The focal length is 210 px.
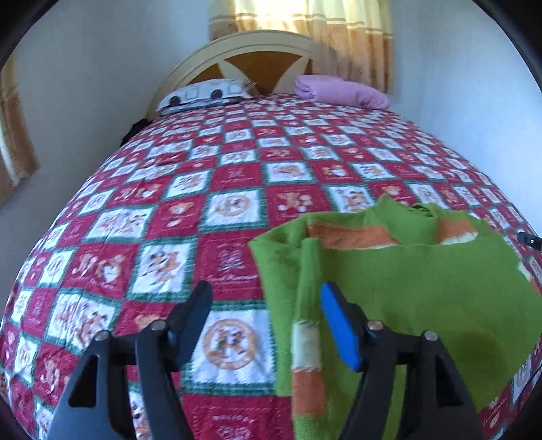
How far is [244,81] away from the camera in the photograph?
1.022m

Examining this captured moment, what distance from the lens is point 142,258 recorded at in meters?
0.241

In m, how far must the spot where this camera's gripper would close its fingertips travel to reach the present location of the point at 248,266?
0.095

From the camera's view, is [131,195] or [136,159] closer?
[131,195]

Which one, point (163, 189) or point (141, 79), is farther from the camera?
point (141, 79)

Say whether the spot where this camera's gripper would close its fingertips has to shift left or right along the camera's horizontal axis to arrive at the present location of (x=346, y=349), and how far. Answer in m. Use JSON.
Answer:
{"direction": "right", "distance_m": 0.033}

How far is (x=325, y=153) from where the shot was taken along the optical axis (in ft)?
1.416

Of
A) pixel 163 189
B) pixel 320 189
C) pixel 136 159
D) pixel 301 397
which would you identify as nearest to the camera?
pixel 301 397

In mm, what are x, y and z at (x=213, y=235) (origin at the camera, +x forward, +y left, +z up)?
(258, 65, -6)

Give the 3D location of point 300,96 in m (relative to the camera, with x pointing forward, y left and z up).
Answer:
(1.076, -0.221, 0.834)

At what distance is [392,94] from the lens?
1.280 metres

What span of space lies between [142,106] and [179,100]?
0.538 metres

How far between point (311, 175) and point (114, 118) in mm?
1802

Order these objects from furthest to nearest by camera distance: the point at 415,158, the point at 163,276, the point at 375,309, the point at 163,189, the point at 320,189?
the point at 415,158, the point at 163,189, the point at 320,189, the point at 163,276, the point at 375,309

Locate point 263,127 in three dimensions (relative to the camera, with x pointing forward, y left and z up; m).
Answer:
(0.604, 0.006, 0.330)

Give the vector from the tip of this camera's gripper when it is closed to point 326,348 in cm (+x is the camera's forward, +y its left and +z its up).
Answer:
(0.6, -4.7, -5.5)

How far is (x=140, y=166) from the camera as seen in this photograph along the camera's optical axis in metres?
0.472

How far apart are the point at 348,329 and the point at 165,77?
1753mm

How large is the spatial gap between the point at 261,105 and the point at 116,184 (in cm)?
79.1

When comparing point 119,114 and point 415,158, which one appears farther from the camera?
point 119,114

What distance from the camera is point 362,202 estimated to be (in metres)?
0.297

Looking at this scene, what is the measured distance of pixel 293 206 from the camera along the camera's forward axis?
0.284 metres

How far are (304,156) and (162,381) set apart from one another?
0.438 meters

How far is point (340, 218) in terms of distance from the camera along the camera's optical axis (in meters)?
0.250

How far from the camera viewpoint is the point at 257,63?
3.655 ft

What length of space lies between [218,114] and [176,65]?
82.5 centimetres

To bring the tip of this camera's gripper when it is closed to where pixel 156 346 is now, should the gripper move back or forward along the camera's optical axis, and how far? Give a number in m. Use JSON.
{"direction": "back", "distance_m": 0.072}
